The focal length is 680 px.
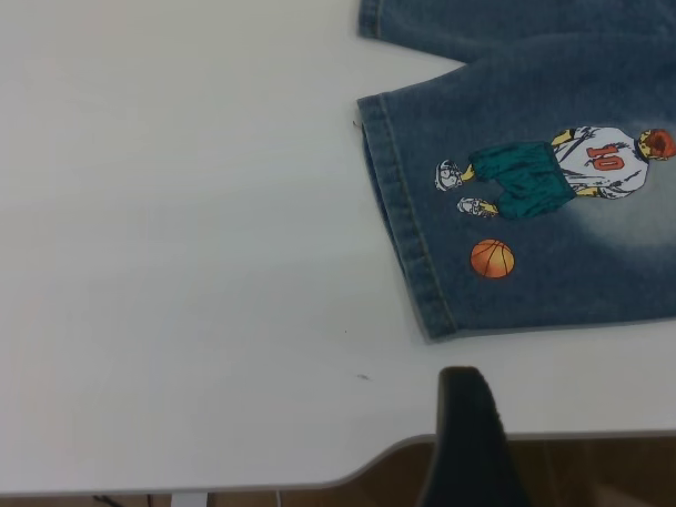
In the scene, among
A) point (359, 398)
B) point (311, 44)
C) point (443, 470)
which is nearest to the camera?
point (443, 470)

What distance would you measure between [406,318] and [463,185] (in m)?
0.095

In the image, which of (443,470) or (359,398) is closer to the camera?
(443,470)

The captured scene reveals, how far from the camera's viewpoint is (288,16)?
1.665 ft

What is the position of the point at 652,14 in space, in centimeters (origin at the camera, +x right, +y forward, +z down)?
(21.3, 46.5, -16.2)

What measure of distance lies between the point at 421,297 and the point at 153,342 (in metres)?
0.150

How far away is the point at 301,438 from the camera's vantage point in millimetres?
342

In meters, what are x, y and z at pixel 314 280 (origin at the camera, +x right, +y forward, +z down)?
(-0.013, 0.390, 0.015)

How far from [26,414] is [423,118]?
290 millimetres

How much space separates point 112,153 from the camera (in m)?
0.454

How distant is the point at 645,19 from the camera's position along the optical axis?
18.21 inches

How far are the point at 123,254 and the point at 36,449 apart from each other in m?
0.119

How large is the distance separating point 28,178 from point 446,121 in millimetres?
274

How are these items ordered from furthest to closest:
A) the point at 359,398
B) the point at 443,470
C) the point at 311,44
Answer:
the point at 311,44, the point at 359,398, the point at 443,470

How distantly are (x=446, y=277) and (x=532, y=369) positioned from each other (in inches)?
2.69

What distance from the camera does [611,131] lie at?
0.427 metres

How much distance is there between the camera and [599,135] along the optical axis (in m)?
0.426

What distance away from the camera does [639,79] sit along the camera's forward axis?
0.442m

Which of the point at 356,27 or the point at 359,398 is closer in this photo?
the point at 359,398

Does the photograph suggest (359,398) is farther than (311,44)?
No

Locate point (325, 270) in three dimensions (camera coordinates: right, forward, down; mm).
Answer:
(-7, 393, 10)

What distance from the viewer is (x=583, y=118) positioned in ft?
1.418

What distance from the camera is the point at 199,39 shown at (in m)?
0.503
